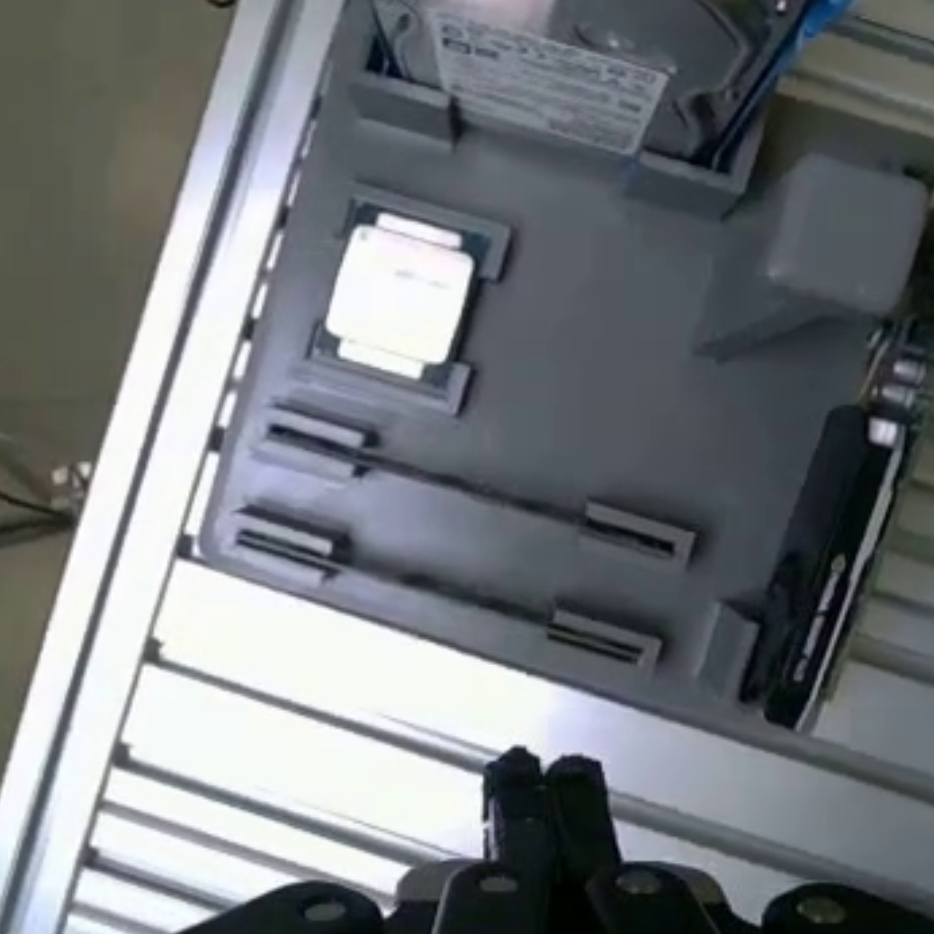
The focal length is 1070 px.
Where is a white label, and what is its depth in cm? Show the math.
Pixel: (525, 79)
Opposite edges: (438, 57), (654, 115)
Apparent span = √((654 - 438)² + (115 - 57)²) = 224 px
Actual span ≈ 6.2 cm
Depth = focal length · actual span / apparent span = 1070 · 6.2 / 224 = 29.6 cm
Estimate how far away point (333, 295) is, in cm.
34.6
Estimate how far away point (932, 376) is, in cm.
27.7
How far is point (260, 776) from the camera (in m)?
0.376
